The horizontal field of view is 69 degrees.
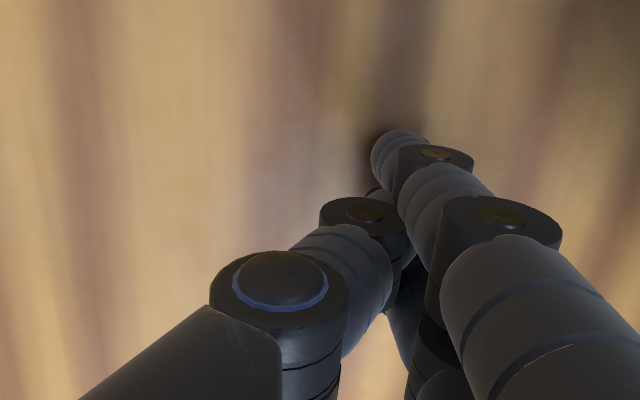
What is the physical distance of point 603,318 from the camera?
0.208 ft

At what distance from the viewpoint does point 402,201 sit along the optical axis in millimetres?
122

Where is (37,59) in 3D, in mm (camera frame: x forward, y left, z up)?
(153, 93, 46)

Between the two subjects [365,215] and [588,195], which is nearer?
[365,215]

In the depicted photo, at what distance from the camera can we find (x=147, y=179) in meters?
0.17

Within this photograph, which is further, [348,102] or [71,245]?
[71,245]

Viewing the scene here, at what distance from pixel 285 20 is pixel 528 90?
0.09 metres

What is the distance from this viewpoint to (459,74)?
0.517ft

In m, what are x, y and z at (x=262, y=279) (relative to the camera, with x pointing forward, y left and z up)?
(0.084, 0.010, -0.014)

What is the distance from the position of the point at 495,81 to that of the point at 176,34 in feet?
0.35

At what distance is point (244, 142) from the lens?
16.6 centimetres

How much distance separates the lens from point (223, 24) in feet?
0.49

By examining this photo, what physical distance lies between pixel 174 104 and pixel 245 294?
99 millimetres

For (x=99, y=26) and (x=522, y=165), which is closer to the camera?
(x=99, y=26)

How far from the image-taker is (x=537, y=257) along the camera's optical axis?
77 millimetres

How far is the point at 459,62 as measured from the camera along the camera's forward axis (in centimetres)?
15.6

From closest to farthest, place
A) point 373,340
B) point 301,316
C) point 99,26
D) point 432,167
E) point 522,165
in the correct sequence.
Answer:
1. point 301,316
2. point 432,167
3. point 99,26
4. point 522,165
5. point 373,340

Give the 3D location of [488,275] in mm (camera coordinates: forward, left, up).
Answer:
(77, -28, -13)

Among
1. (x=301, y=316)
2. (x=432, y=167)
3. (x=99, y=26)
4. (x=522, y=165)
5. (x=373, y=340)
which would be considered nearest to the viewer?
(x=301, y=316)

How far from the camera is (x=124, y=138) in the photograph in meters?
0.17

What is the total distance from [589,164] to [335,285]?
0.13 meters

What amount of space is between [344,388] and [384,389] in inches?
0.74

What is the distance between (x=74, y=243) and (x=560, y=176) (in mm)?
188
